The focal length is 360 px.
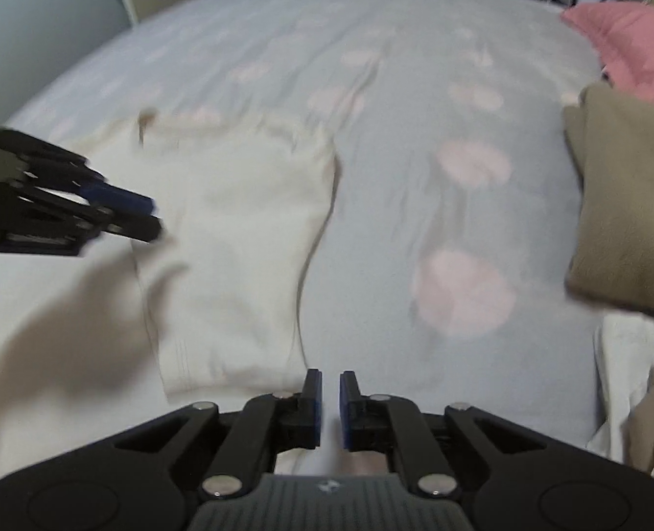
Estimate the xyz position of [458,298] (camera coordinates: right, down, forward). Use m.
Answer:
(0.087, 0.021, 0.235)

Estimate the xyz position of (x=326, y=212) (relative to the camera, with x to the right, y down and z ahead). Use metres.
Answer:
(0.000, -0.042, 0.293)

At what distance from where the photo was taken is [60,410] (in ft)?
0.66

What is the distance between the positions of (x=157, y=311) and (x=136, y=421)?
8.2cm

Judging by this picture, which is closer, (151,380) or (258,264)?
(151,380)

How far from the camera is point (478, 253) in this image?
0.839 ft

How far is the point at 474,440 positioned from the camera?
6.6 cm

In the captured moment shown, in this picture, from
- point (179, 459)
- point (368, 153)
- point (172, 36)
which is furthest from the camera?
point (172, 36)

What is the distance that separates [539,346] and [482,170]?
0.18m

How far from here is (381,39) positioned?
0.55 metres

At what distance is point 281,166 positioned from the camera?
337mm

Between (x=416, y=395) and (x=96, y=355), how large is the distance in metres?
0.22

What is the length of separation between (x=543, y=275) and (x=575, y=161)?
0.18 m

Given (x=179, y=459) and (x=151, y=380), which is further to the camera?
(x=151, y=380)

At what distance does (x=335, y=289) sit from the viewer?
0.25 metres

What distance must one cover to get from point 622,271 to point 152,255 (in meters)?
0.35

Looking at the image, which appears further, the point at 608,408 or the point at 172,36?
the point at 172,36

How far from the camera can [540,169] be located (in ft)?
1.03

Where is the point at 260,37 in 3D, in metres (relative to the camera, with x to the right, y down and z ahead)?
(-0.131, -0.452, 0.624)

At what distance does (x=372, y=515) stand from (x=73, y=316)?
29.7cm

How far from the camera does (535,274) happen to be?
0.24 meters

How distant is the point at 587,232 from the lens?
0.682 ft

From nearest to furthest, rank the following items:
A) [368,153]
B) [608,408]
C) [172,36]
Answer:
1. [608,408]
2. [368,153]
3. [172,36]
